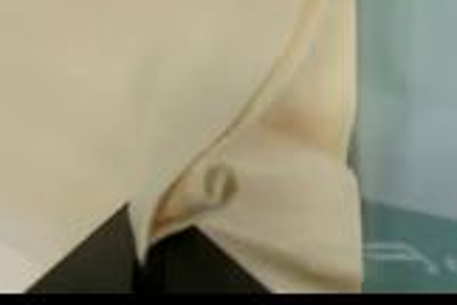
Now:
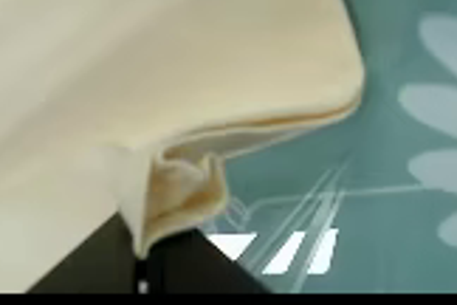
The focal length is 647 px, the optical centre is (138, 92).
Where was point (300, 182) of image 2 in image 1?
out of view
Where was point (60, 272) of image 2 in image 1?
on the gripper
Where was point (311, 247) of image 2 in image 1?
out of view
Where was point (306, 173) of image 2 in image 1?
out of view
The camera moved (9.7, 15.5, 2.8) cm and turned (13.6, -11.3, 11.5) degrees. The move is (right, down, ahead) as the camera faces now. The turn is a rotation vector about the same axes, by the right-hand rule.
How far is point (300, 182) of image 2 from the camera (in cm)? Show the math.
In image 1: out of view, so can't triangulate
Depth by eye ~ 21.1 cm
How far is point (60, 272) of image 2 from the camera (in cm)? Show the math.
In image 1: it moves with the camera, so can't triangulate
Depth by eye ~ 14.0 cm
